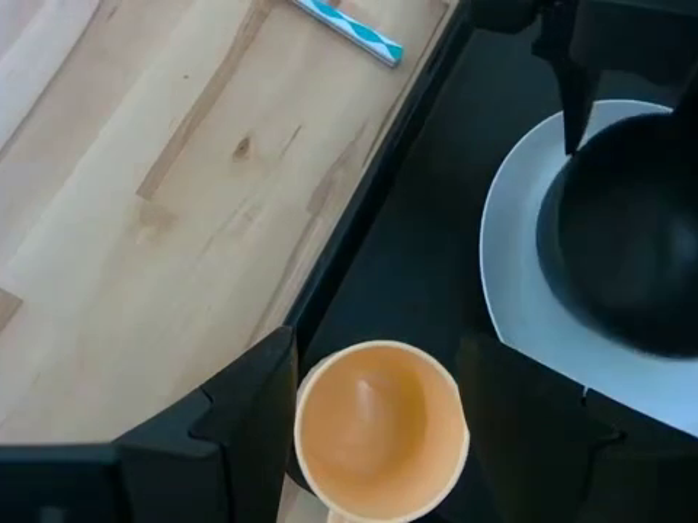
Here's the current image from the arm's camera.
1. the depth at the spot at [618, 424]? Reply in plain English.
The spot at [618, 424] sits 6.4 centimetres from the camera.
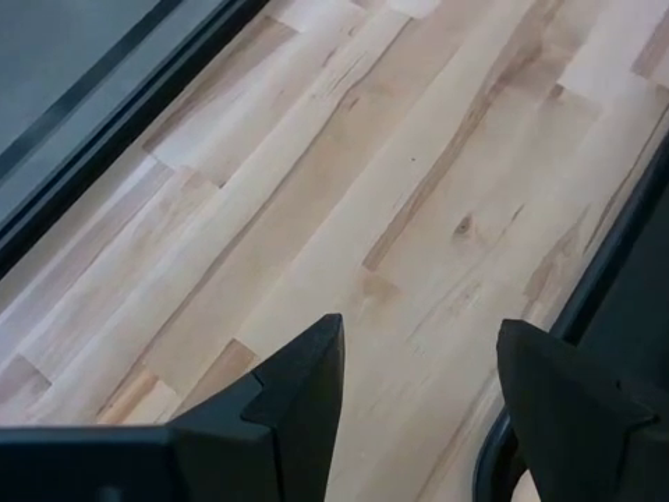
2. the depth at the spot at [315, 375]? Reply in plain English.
The spot at [315, 375] sits 7.6 centimetres from the camera.
